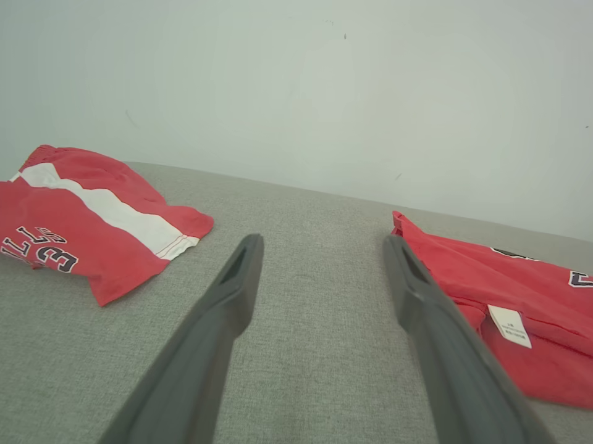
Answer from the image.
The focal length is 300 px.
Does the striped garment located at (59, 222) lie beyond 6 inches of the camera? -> yes
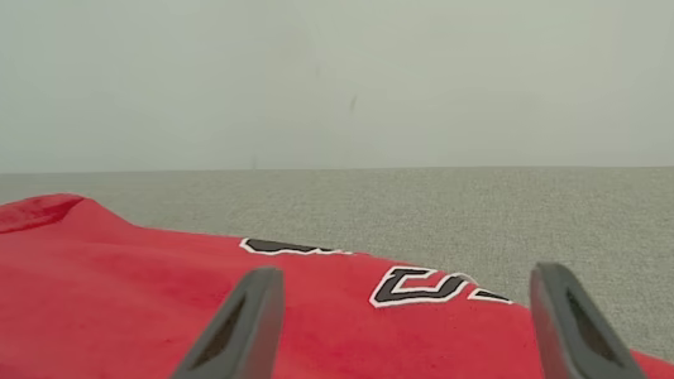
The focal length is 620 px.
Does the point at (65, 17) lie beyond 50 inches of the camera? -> no
